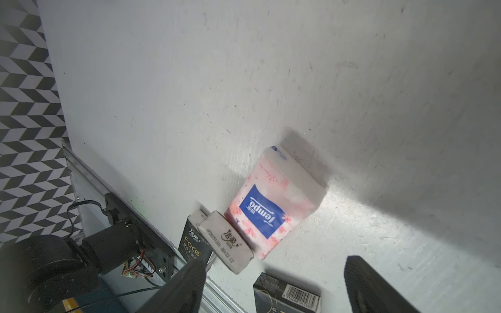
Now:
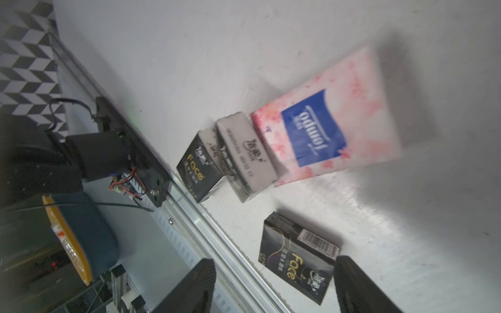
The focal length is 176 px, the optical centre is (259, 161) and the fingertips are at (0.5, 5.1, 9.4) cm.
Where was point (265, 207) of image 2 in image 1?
[255, 269]
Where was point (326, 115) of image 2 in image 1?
[263, 199]
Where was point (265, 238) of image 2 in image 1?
[257, 301]
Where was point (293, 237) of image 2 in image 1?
[278, 295]
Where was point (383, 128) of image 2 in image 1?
[296, 194]
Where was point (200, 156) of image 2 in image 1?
[193, 236]
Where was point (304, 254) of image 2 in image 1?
[289, 310]
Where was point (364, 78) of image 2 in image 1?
[271, 170]
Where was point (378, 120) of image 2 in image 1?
[291, 190]
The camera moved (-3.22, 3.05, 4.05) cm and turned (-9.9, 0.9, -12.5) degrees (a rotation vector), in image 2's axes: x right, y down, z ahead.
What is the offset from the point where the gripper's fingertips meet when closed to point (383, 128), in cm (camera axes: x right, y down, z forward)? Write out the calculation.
Match in image 1: (296, 194)
Lens distortion: small
Without the rotation = (296, 194) rotated by (9.9, -0.9, 12.5) degrees = (288, 170)
Parallax in x = 288 - 383 = -95 px
Pixels from centre = 288 - 259 = 29 px
Depth = (focal length * move right - pixels from centre * move ahead) / parallax = (176 * (-3.22) - 29 * 4.05) / (-95) = (-566.72 - 117.45) / (-95) = -684.17 / (-95) = 7.2 cm
Right of the camera = (x - centre x) * depth / focal length = (383 - 259) * 7.2 / 176 = 5.1 cm
Down from the camera = (y - centre y) * depth / focal length = (128 - 161) * 7.2 / 176 = -1.3 cm
Offset = (right, down, depth) - fingertips = (5.1, -1.3, 7.2) - (0.5, 5.1, 9.4) = (4.6, -6.4, -2.2) cm
Would the fingertips close on that exact spot? no
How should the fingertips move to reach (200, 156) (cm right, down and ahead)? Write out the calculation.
Match in image 1: (193, 236)
Lens distortion: small, but non-square pixels can throw off triangulation
Depth: about 15.5 cm
Right of the camera = (x - centre x) * depth / focal length = (200 - 259) * 15.5 / 176 = -5.2 cm
Down from the camera = (y - centre y) * depth / focal length = (156 - 161) * 15.5 / 176 = -0.4 cm
Offset = (right, down, depth) - fingertips = (-5.2, -0.4, 15.5) - (0.5, 5.1, 9.4) = (-5.7, -5.5, 6.1) cm
Would the fingertips close on that exact spot? no
